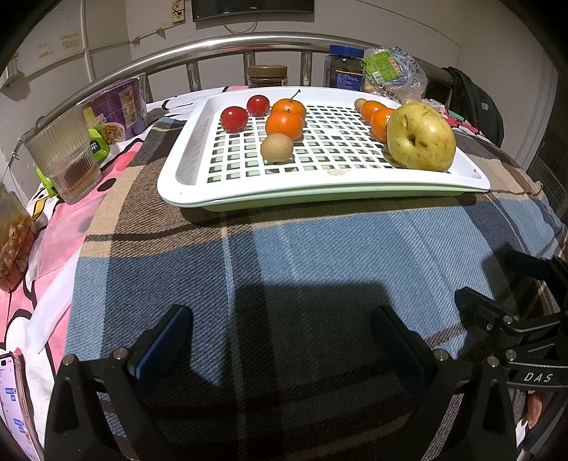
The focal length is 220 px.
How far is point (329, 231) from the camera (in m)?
0.146
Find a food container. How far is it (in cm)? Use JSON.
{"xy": [267, 74], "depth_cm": 28.5}
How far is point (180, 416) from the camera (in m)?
0.075
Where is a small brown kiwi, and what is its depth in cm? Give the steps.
Position in the image: (277, 148)
Endpoints: (260, 147), (293, 147)
Size in the image = 293 - 260 = 33 px
Actual size: about 2.6 cm
Distance from the camera = focal length * actual size / size in the image = 220 * 2.6 / 33 = 17.3 cm
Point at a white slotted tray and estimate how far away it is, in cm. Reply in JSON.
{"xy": [216, 170], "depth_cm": 17.2}
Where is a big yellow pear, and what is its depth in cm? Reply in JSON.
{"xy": [421, 139], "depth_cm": 13.4}
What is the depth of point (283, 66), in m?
0.297
